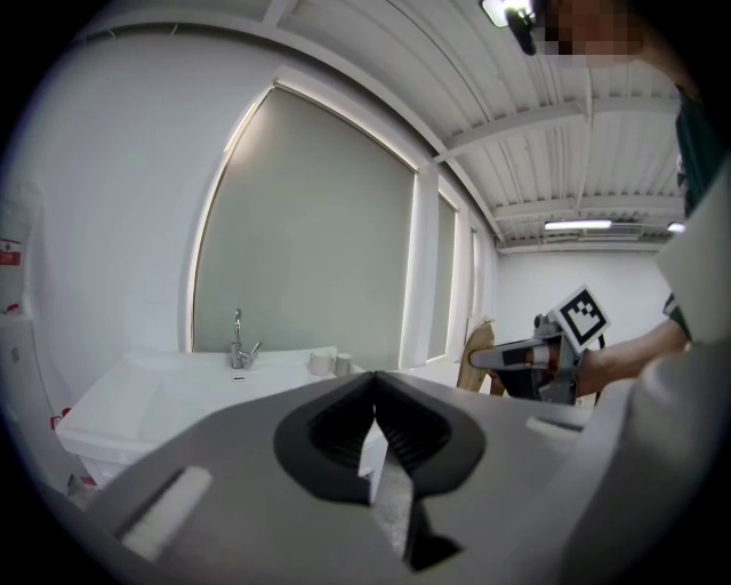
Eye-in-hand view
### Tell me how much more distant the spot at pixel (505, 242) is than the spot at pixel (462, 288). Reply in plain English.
The spot at pixel (505, 242) is farther from the camera than the spot at pixel (462, 288) by 3.6 ft.

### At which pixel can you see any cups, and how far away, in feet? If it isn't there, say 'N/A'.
(327, 363), 2.3 ft

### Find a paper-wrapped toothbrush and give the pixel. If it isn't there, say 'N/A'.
N/A

